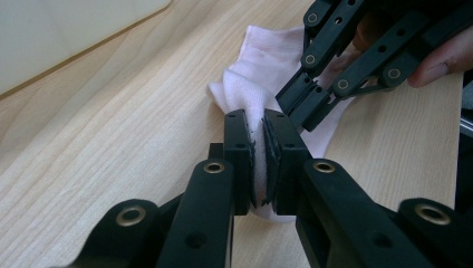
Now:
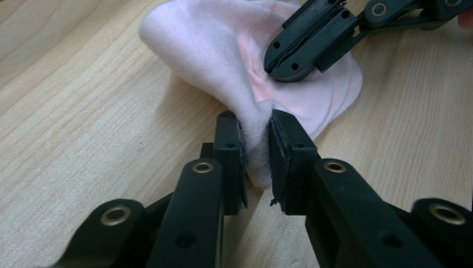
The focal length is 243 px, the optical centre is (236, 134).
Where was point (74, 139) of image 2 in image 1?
[165, 121]
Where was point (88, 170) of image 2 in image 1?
[176, 140]
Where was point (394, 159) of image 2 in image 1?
[391, 135]
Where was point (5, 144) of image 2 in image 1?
[125, 124]
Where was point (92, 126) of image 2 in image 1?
[175, 114]
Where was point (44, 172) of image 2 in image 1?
[149, 141]
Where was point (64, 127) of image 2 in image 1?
[158, 115]
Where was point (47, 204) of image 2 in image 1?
[154, 159]
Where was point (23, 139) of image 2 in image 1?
[135, 121]
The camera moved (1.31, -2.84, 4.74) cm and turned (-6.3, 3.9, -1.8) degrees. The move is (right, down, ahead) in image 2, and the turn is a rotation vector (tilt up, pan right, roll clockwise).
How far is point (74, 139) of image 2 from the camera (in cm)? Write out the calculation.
In image 1: (165, 121)
Lens distortion: small
Without the rotation = (165, 121) rotated by (6.3, -3.9, 1.8) degrees = (146, 91)
Disparity in x = 146 - 74 = 72 px
Pixels from centre = 146 - 236 = -90 px
Depth = (focal length × move right - pixels from centre × move ahead) / disparity = (243 × 1.31 - (-90) × 4.74) / 72 = (318.33 - (-426.6)) / 72 = 744.93 / 72 = 10.3 cm
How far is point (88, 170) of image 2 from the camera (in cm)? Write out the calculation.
In image 1: (176, 140)
Lens distortion: small
Without the rotation = (176, 140) rotated by (6.3, -3.9, 1.8) degrees = (158, 111)
Disparity in x = 158 - 88 = 70 px
Pixels from centre = 158 - 236 = -78 px
Depth = (focal length × move right - pixels from centre × move ahead) / disparity = (243 × 1.31 - (-78) × 4.74) / 70 = (318.33 - (-369.72)) / 70 = 688.05 / 70 = 9.8 cm
